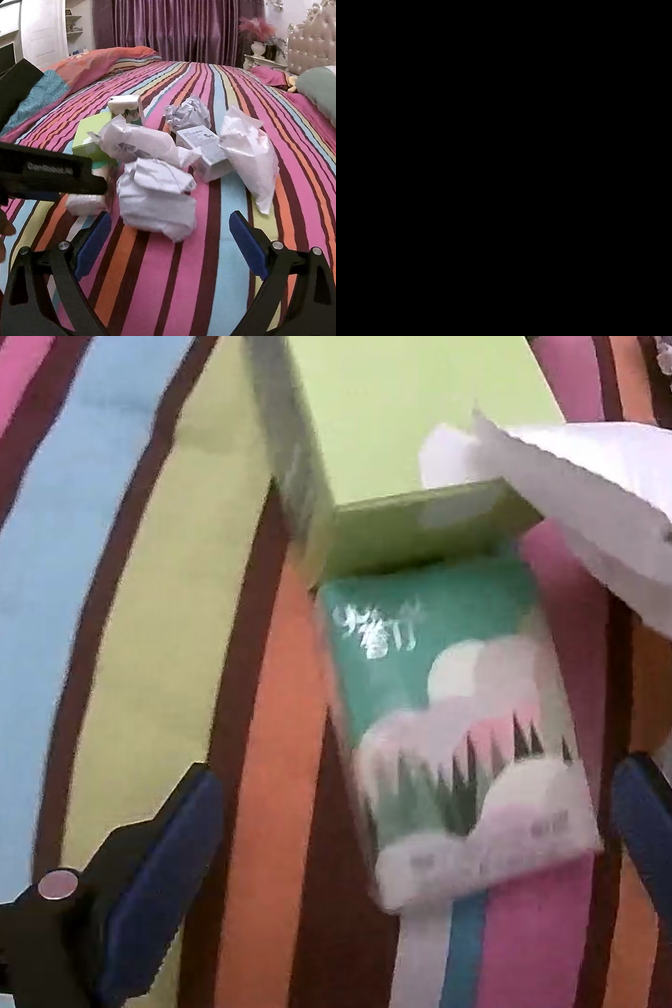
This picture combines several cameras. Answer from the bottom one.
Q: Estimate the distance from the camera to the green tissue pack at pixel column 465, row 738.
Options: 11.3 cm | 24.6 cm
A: 11.3 cm
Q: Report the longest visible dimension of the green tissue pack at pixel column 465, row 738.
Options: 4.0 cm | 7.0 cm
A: 7.0 cm
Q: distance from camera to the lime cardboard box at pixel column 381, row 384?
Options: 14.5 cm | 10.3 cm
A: 10.3 cm
